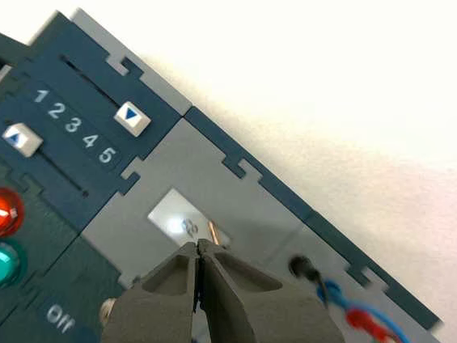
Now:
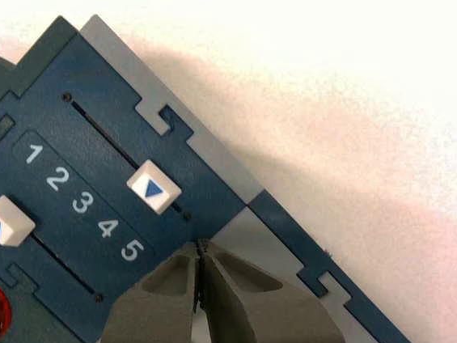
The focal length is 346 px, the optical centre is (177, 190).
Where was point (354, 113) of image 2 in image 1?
[278, 83]
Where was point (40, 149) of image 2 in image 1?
[45, 92]
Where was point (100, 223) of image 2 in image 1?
[85, 138]
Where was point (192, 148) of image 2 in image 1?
[144, 82]
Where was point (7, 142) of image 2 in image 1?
[24, 90]
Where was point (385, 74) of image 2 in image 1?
[296, 53]
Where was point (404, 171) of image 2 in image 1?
[323, 121]
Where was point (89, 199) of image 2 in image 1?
[78, 122]
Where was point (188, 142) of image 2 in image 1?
[141, 79]
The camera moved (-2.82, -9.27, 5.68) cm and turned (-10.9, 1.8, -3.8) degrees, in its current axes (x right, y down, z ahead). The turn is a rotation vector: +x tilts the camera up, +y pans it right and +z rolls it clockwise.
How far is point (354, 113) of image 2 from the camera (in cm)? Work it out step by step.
In image 1: (278, 83)
Lens distortion: small
Without the rotation = (278, 83) rotated by (10.9, -1.8, 3.8) degrees = (283, 14)
Parallax in y = 14 − 113 = -99 px
Pixels from centre = 14 − 190 = -176 px
Depth = (focal length × move down − pixels from centre × move ahead) ÷ parallax = (346 × (-9.27) − (-176) × 5.68) ÷ (-99) = (-3207.42 − (-999.68)) ÷ (-99) = -2207.74 ÷ (-99) = 22.3 cm
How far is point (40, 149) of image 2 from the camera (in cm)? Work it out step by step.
In image 1: (45, 92)
Lens distortion: small
Without the rotation = (45, 92) rotated by (10.9, -1.8, 3.8) degrees = (31, 4)
Parallax in y = 4 − 149 = -145 px
Pixels from centre = 4 − 190 = -186 px
Depth = (focal length × move down − pixels from centre × move ahead) ÷ parallax = (346 × (-9.27) − (-186) × 5.68) ÷ (-145) = (-3207.42 − (-1056.48)) ÷ (-145) = -2150.94 ÷ (-145) = 14.8 cm
